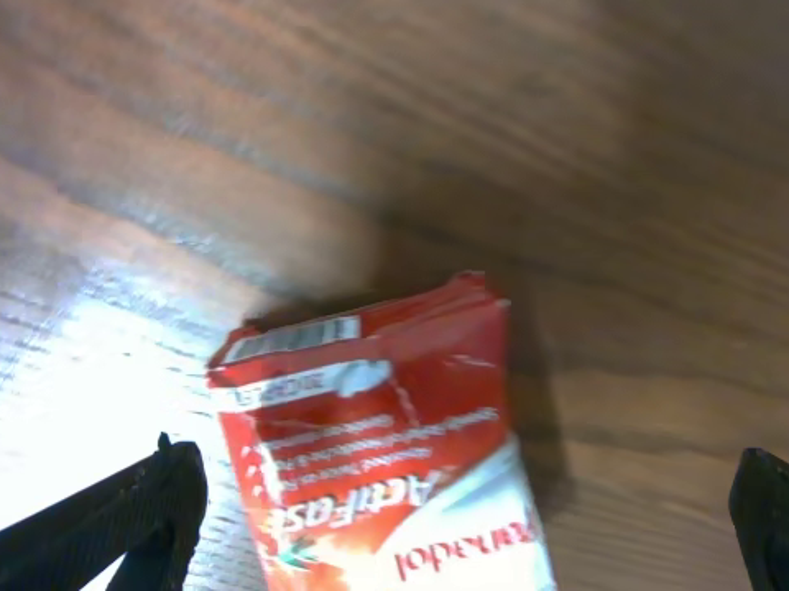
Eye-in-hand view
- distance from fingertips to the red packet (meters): 0.030
